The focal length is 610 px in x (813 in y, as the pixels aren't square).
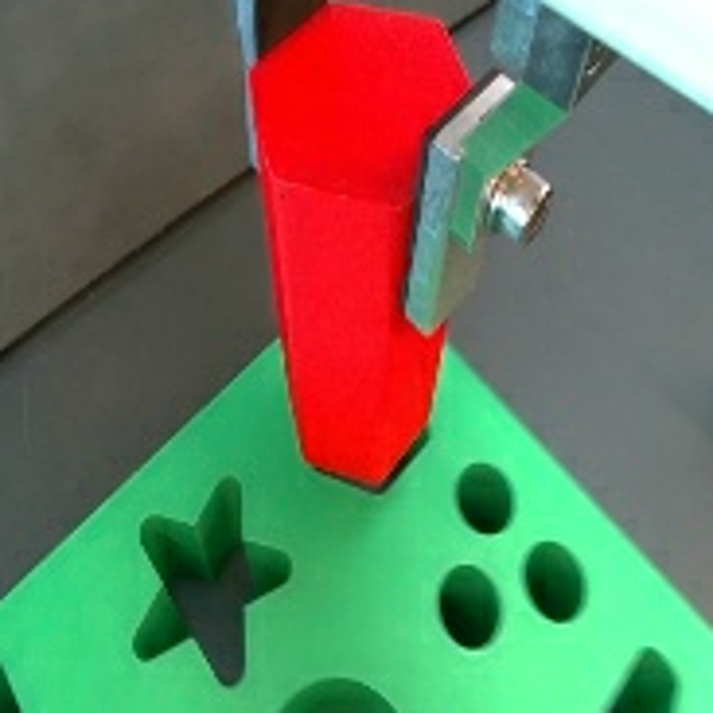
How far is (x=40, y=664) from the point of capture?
0.20 m

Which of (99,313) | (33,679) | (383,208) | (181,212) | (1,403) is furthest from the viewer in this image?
(181,212)

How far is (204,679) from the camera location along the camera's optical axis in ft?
0.65

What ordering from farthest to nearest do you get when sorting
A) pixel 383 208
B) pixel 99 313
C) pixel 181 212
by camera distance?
pixel 181 212 → pixel 99 313 → pixel 383 208

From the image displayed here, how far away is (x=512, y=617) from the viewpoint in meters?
0.21

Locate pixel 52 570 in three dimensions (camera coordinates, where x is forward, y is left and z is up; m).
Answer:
(0.212, 0.109, -0.057)

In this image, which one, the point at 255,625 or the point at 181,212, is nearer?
the point at 255,625

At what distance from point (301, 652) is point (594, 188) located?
0.924 feet

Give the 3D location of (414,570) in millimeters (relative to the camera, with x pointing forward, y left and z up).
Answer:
(219, -20, -57)

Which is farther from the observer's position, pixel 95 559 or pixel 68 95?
pixel 68 95

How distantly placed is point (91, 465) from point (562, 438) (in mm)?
226

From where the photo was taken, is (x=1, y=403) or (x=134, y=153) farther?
(x=134, y=153)

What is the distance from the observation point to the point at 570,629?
0.21 m

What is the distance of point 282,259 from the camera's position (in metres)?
0.14

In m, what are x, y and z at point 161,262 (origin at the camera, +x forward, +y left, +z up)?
(0.339, 0.111, 0.040)

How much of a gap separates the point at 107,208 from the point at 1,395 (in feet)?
0.30

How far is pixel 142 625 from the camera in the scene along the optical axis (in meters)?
0.21

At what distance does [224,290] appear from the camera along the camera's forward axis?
0.33m

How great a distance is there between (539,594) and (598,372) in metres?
0.11

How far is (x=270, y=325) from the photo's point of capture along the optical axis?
32.3 centimetres

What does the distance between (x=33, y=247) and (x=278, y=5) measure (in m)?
0.23

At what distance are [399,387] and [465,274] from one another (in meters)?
0.04

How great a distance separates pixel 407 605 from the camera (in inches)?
8.42
